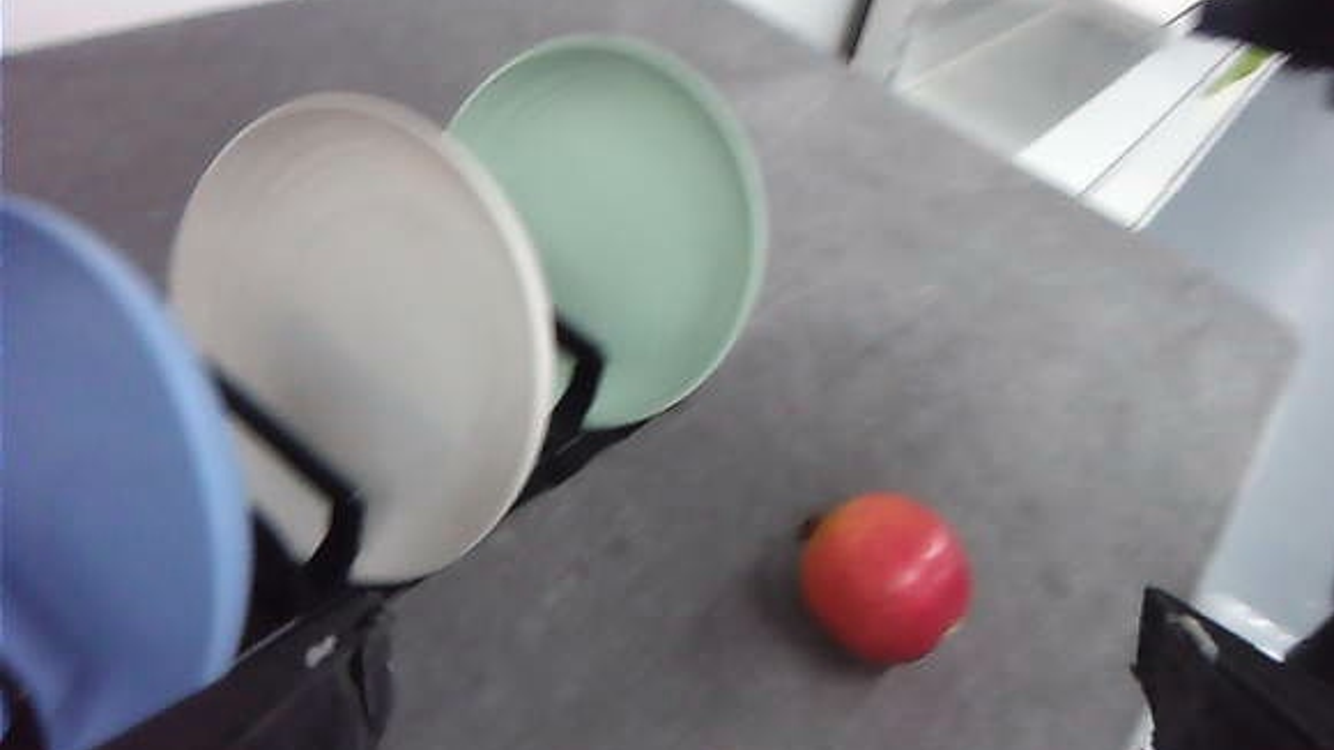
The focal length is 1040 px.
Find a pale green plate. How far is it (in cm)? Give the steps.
Position in the image: (622, 157)
Endpoints: (556, 43), (709, 373)
Size in the image = sqrt((709 - 556)^2 + (373 - 43)^2) = 364 px
Real size ≈ 18.9 cm
Depth = focal length * real size / size in the image = 1040 * 18.9 / 364 = 54.0 cm
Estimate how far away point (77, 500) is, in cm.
36.9
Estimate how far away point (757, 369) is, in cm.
67.0
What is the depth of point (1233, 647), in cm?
10.8
